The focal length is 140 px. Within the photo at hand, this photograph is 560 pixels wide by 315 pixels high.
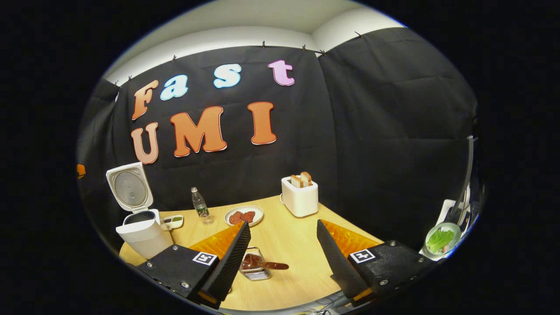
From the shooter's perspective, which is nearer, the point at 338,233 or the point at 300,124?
the point at 338,233

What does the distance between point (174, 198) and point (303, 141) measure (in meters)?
1.009

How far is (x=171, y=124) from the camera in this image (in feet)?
2.187

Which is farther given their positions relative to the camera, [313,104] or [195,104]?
[313,104]

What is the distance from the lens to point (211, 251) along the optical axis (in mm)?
75

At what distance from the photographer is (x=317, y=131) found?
0.914 m

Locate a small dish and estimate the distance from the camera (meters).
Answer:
(174,221), 0.540 meters

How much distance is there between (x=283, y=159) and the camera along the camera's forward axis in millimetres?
871

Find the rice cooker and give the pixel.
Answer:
[142,229]

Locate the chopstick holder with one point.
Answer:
[258, 275]

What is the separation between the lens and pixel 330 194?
3.233 ft

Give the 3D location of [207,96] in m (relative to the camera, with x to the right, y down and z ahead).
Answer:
(-0.468, -0.462, 0.702)

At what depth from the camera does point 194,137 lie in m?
0.718

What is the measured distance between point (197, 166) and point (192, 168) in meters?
0.045

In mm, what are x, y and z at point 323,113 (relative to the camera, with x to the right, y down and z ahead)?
(296, -384, 916)

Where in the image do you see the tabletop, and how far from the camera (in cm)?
(289, 244), 38.7 cm

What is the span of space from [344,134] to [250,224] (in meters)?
0.841

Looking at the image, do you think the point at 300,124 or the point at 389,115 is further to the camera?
the point at 300,124

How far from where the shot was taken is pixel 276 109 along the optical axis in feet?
2.714

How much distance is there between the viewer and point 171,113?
2.143 feet

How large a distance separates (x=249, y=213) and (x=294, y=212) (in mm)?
229
